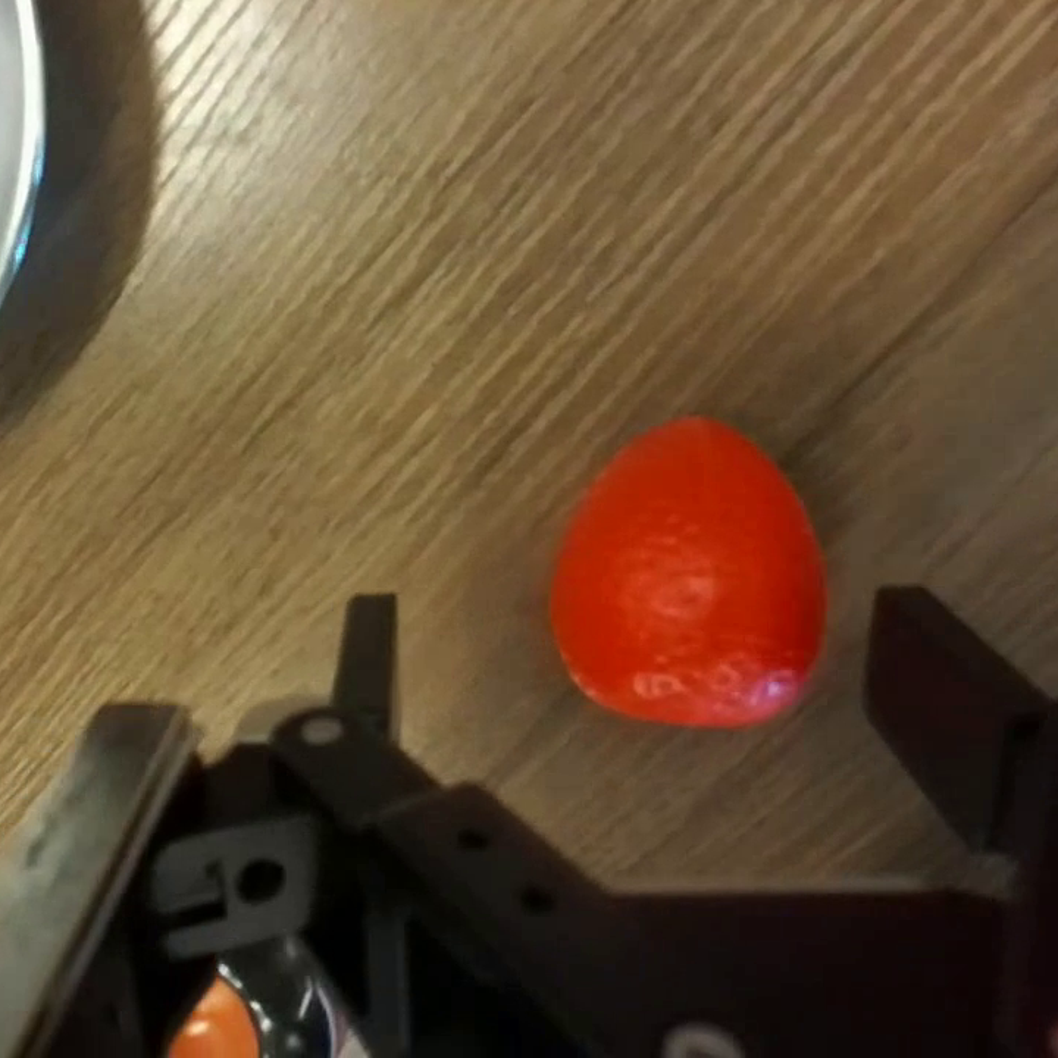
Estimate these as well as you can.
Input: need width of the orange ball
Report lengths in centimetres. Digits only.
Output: 4.1
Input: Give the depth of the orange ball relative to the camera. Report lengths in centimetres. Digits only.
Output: 15.8
